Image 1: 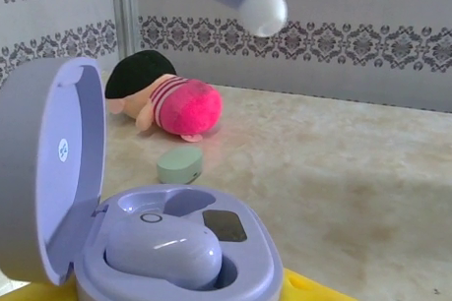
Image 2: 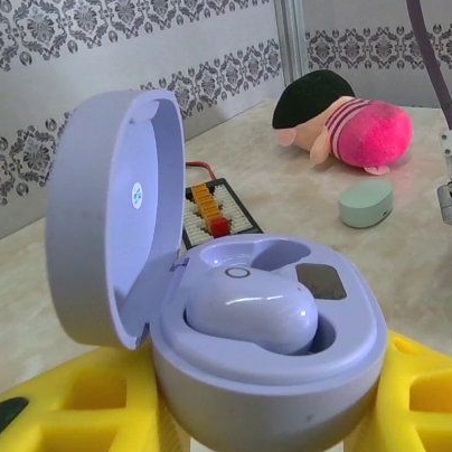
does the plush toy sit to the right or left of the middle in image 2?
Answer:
Right
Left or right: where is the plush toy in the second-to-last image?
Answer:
Left
